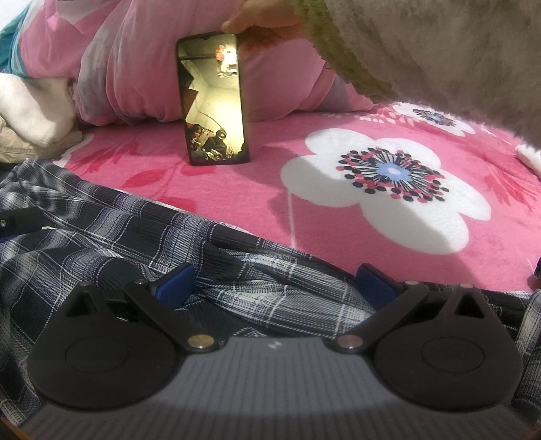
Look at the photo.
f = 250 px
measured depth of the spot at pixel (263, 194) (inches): 8.9
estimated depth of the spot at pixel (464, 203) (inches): 8.3
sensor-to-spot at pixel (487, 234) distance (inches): 6.7
